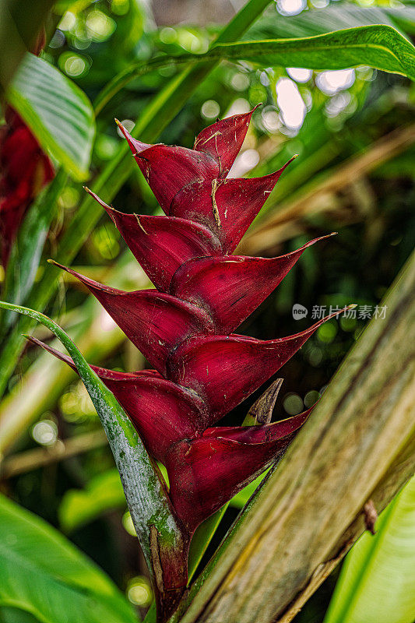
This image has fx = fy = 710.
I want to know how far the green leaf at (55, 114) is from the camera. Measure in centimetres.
65.8
